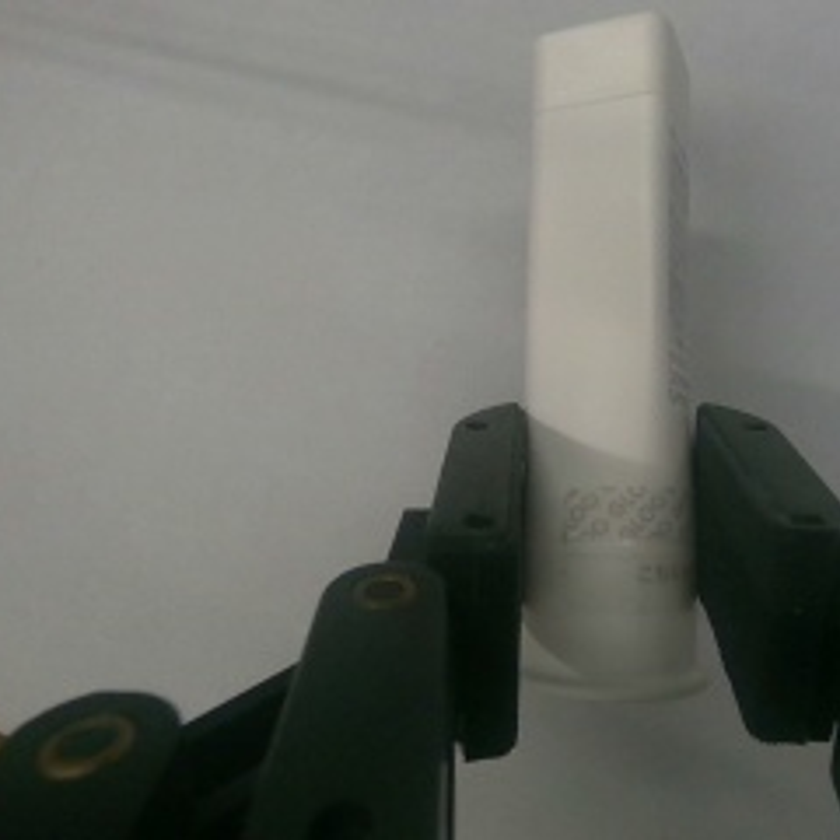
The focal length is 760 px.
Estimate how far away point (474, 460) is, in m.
0.086
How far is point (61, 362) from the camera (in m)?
0.167
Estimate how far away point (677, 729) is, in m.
0.132
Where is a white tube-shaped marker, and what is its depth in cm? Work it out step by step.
Pixel: (610, 575)
Edge pixels: (531, 360), (682, 355)
Apparent size = √((682 − 531)² + (360 − 355)²) = 151 px
Real size ≈ 1.7 cm
Depth = focal length × real size ÷ apparent size = 760 × 1.7 ÷ 151 = 8.6 cm
